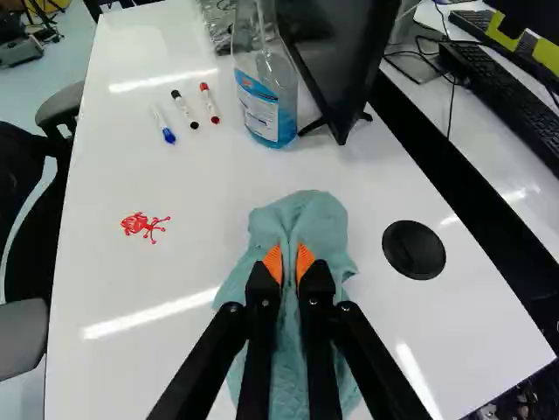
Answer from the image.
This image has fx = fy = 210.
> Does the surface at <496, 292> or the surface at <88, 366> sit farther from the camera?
surface at <496, 292>
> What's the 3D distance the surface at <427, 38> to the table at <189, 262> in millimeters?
772
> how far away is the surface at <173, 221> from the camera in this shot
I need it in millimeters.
324
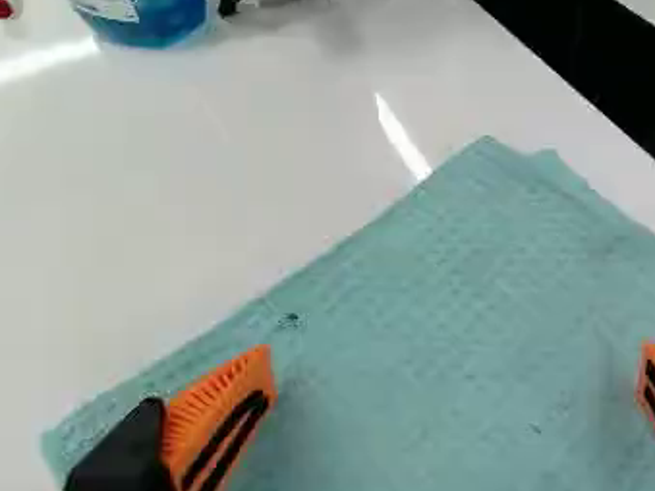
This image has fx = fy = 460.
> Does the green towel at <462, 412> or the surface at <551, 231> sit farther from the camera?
surface at <551, 231>
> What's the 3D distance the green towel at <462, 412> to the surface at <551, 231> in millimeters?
98
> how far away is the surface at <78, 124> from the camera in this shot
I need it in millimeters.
335
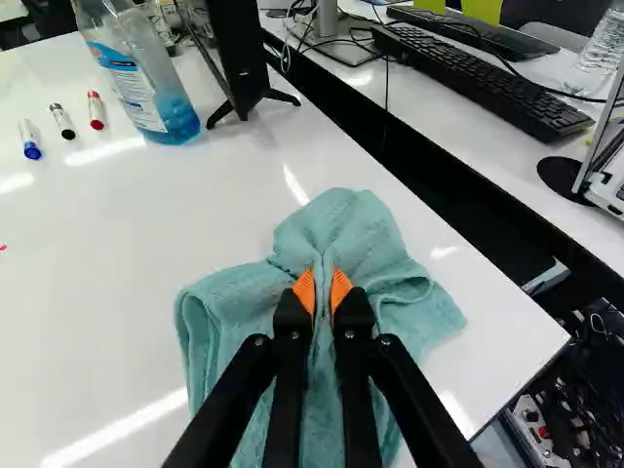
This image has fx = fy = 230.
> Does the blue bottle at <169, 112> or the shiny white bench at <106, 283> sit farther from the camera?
blue bottle
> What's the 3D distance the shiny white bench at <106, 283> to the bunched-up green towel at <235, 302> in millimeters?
136
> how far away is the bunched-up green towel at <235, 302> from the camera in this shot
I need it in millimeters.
182
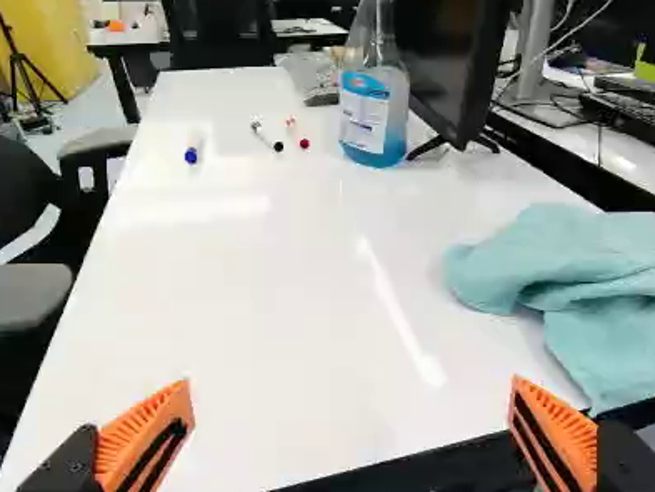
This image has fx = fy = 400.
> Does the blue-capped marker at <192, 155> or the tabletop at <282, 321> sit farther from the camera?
blue-capped marker
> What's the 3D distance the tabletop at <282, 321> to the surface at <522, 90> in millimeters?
775
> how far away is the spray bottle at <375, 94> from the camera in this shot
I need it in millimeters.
565
